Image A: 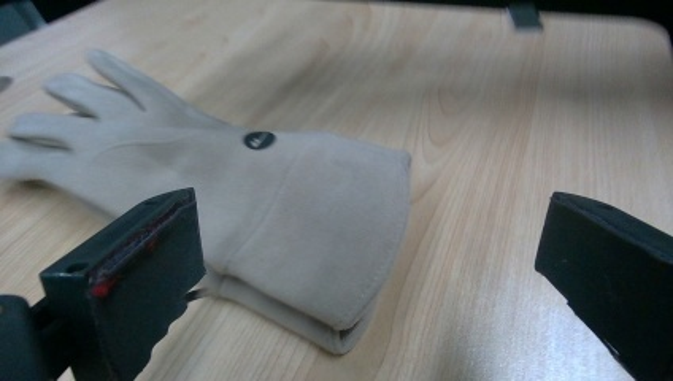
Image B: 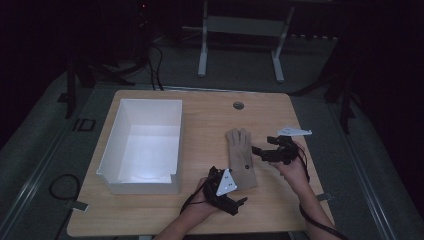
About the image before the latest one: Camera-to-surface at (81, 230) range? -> approximately 7.1 inches
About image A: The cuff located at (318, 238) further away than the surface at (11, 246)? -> no
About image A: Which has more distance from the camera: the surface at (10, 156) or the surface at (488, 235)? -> the surface at (10, 156)
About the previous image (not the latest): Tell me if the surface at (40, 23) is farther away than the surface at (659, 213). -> yes
